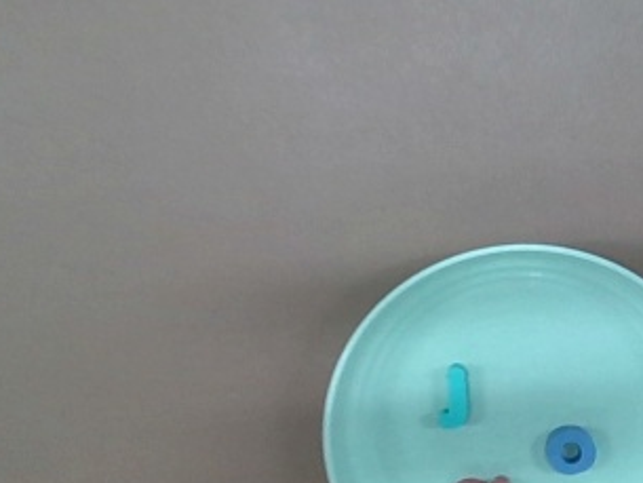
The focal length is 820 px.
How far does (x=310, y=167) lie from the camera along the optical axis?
41.7 cm

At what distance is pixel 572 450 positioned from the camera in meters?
0.404

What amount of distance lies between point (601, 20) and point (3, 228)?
324 millimetres

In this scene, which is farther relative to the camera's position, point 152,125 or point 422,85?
point 152,125

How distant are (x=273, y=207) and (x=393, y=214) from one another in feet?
0.202

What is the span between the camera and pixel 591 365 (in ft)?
1.305

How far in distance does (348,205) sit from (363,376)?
0.087m

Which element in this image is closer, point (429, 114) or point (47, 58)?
point (429, 114)

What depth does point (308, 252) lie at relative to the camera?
42.3 centimetres

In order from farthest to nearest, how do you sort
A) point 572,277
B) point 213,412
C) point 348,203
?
point 213,412, point 348,203, point 572,277

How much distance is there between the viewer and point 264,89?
16.38 inches

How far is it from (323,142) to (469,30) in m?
0.090

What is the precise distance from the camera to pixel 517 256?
38.2 centimetres

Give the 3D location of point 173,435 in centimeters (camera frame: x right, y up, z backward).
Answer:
(-7.9, -10.5, -44.9)

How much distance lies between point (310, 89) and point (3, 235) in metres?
0.182

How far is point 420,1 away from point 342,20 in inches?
1.54

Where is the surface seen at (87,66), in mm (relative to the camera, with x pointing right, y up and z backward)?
(-116, 88, -431)

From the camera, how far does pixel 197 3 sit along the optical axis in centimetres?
41.7

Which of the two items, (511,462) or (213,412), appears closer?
(511,462)

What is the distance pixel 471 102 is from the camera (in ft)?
1.306

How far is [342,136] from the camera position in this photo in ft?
1.352

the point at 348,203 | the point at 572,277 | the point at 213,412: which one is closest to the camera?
the point at 572,277

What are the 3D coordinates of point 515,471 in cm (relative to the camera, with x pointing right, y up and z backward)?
(10.1, -12.0, -41.2)
